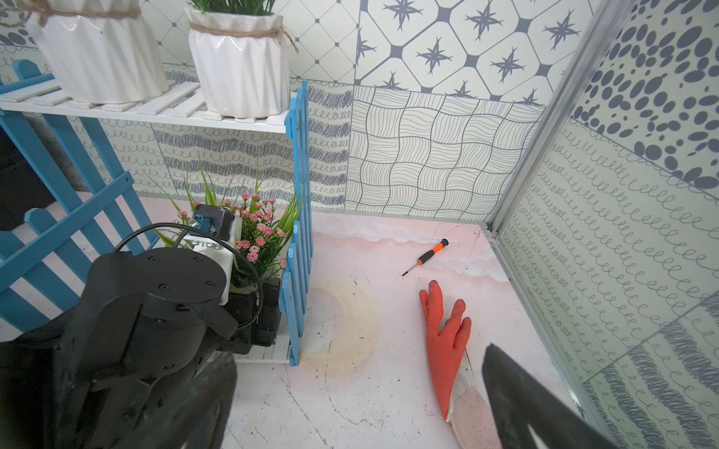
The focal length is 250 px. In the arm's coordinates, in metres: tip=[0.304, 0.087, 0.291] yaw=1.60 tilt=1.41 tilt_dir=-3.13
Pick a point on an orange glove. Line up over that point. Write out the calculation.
Orange glove: at (448, 342)
Spot straight below the gripper: below the picture
Offset right in the picture ≈ 0.156 m
Offset up in the picture ≈ 0.155 m
Picture right, in the arm's axes = (cos(yaw), sin(yaw)) = (cos(1.60), sin(1.60)) = (-0.029, 1.000)
Picture up, in the arm's axes = (-sin(yaw), cos(yaw)) = (-1.000, -0.029)
Move = offset right · picture right + offset up · picture up = 0.156 · (-0.029, 1.000) + 0.155 · (-1.000, -0.029) = (-0.160, 0.152) m
Goal = tip + move = (0.304, 0.087) + (-0.160, 0.152) = (0.144, 0.239) m
Distance to move = √((-0.160)² + 0.152²) = 0.221 m
Lined up before the move (within 0.02 m)? 0.221 ≥ 0.02, so no
